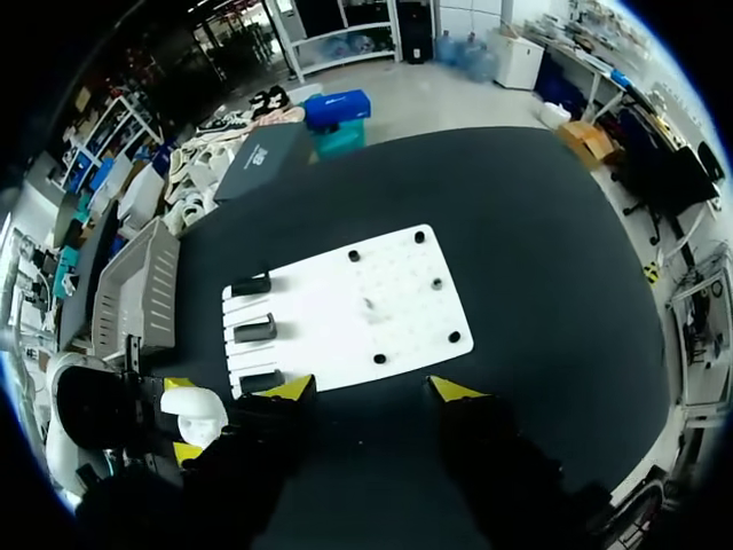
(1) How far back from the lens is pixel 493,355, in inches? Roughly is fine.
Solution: Close to 9 in.
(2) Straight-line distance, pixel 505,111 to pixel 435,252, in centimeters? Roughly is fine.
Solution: Around 211 cm.
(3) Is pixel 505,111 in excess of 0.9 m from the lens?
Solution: Yes.
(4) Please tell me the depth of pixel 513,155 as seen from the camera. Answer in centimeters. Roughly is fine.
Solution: The camera is 32 cm from pixel 513,155.
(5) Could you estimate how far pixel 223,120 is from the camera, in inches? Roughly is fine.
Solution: Its depth is about 30 in.
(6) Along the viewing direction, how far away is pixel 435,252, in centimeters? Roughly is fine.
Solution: The depth is 27 cm.
